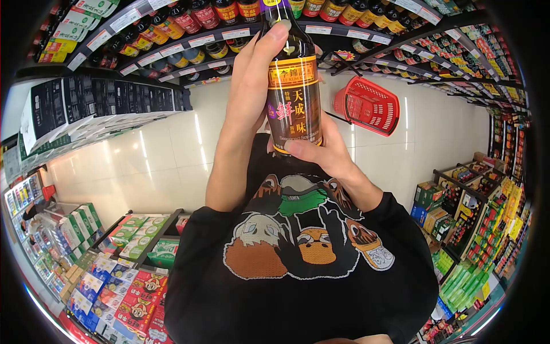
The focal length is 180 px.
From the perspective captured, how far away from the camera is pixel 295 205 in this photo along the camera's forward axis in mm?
300

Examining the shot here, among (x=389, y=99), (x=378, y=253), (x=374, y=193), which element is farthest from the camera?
(x=389, y=99)

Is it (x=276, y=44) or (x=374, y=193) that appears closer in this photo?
(x=276, y=44)

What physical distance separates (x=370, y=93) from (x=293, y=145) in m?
1.167

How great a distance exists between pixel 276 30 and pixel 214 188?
0.833ft

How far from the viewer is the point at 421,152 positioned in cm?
130.2

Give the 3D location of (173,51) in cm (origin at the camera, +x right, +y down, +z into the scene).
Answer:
(-34.7, -42.2, 47.0)

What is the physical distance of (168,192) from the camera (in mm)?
1492

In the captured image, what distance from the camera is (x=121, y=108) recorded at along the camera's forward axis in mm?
526

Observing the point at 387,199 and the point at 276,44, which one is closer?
the point at 276,44

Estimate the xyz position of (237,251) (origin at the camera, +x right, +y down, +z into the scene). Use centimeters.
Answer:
(-4.3, 11.9, 22.5)

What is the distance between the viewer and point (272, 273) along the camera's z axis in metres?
0.193

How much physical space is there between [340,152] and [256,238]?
6.72 inches

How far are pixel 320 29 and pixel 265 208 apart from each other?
60.0cm

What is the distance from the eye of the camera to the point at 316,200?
0.964 feet

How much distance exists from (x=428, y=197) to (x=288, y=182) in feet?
6.131

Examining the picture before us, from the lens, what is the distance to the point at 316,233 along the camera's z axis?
0.771 ft

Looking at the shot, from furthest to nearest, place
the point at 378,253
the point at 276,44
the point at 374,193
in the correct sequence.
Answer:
the point at 374,193
the point at 378,253
the point at 276,44

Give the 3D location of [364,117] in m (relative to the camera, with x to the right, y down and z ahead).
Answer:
(0.747, -0.390, 1.196)

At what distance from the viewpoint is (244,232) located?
251 mm

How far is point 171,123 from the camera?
1237 millimetres

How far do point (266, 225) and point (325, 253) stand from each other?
0.335 ft
